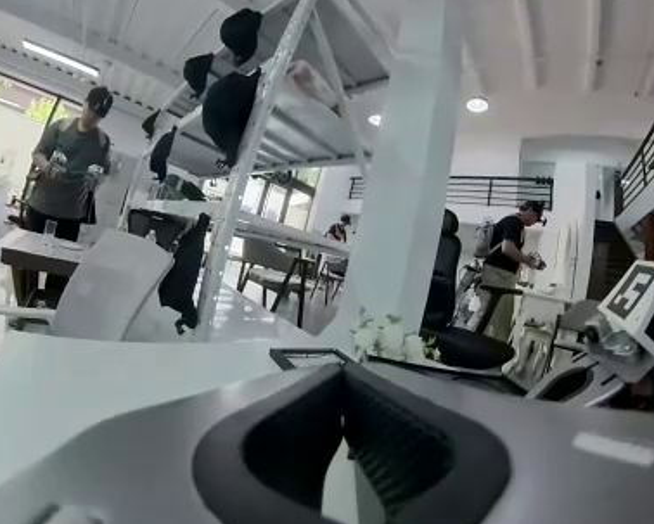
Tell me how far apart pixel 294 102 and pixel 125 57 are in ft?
12.875

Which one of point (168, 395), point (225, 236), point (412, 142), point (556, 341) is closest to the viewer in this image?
point (168, 395)

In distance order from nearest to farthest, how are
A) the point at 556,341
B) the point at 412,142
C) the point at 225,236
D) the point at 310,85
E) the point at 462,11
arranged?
the point at 225,236
the point at 310,85
the point at 412,142
the point at 462,11
the point at 556,341

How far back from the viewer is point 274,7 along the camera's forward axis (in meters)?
0.749

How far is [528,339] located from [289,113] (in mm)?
3009

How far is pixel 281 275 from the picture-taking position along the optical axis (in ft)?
6.161

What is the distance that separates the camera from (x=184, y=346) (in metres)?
0.424

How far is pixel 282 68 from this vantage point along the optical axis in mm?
582

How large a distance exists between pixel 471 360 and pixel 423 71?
1.145m

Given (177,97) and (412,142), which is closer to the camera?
(412,142)

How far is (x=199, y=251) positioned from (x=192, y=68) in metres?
1.050

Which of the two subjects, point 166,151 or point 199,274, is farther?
point 166,151

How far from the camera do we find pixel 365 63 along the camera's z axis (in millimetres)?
1015

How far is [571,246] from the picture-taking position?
190.3 centimetres

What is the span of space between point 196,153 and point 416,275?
1603 mm

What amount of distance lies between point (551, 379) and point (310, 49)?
1406mm

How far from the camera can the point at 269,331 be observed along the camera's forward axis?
1.118m

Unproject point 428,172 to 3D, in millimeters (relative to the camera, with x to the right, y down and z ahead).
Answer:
(332, -294, 785)

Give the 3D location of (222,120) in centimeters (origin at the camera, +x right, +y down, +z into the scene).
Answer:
(-25.6, -33.6, 55.3)

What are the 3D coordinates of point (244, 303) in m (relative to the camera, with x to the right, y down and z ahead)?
(-0.457, 0.234, 1.429)

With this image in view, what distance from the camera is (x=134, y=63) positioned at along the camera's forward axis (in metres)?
2.612

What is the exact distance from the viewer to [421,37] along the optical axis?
81.7 centimetres
